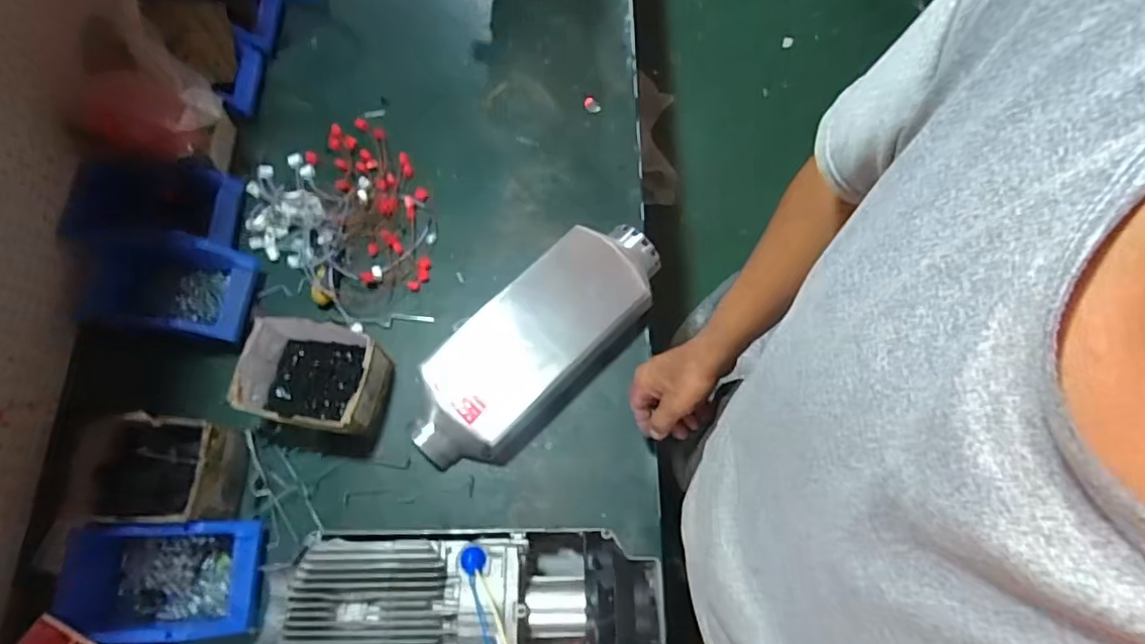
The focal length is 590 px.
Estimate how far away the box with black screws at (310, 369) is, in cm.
72.4
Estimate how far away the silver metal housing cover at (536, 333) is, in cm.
74.6
